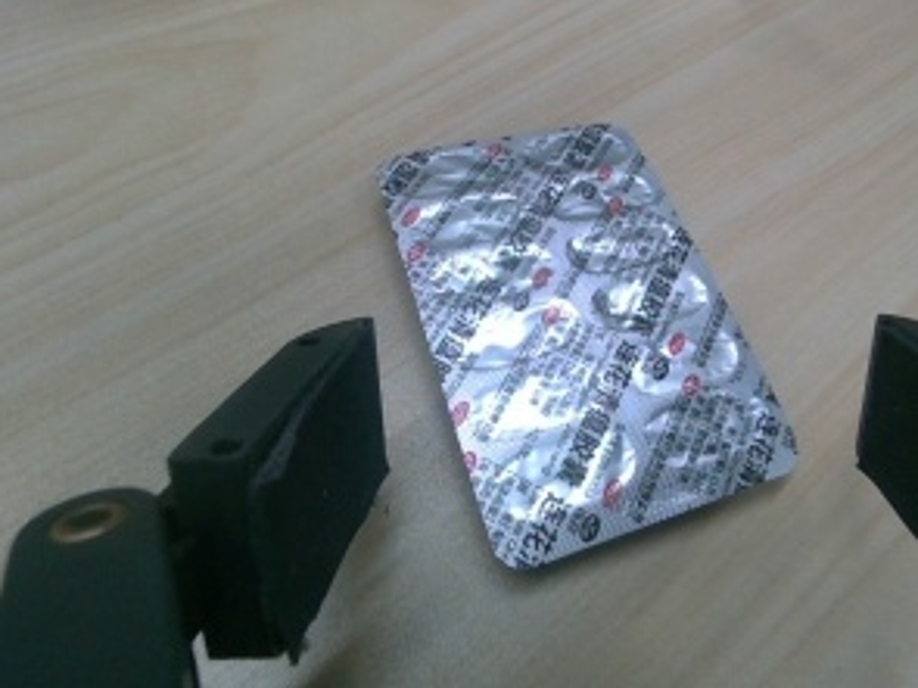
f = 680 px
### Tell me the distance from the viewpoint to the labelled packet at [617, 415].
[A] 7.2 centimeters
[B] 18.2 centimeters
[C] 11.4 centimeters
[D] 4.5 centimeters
C

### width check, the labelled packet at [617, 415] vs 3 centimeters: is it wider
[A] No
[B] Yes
B

